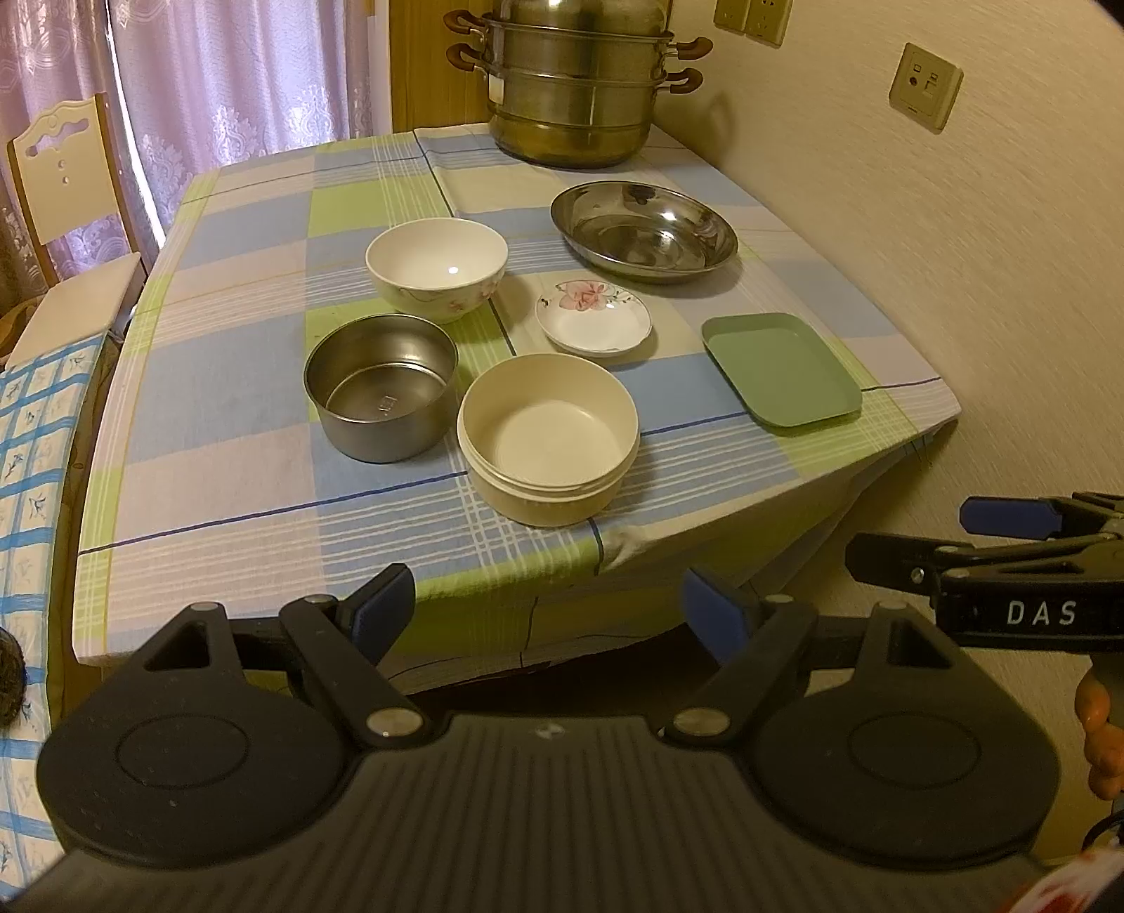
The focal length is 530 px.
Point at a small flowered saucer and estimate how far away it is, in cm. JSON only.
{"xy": [594, 324], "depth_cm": 47.7}
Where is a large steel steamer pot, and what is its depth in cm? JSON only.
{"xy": [577, 84], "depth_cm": 58.7}
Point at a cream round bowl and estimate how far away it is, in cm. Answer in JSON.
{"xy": [548, 438], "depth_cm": 38.7}
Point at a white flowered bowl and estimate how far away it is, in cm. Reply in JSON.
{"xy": [437, 266], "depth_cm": 47.5}
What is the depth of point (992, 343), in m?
0.415
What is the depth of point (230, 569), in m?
0.300
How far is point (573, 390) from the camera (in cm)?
39.0
